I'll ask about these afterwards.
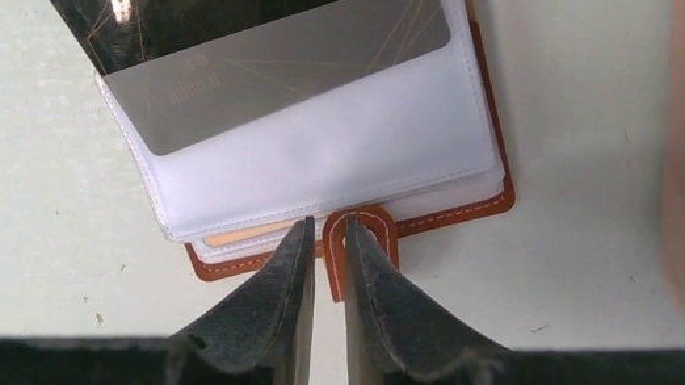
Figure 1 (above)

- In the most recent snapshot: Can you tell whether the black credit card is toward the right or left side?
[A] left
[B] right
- [A]
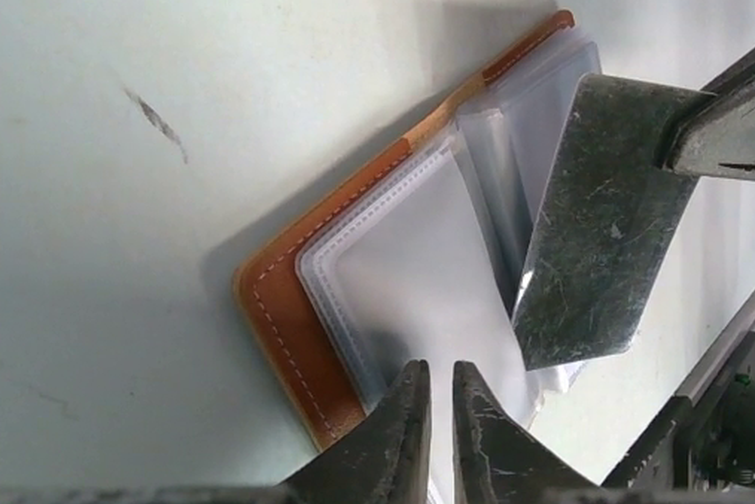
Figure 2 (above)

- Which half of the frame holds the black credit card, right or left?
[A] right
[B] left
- [A]
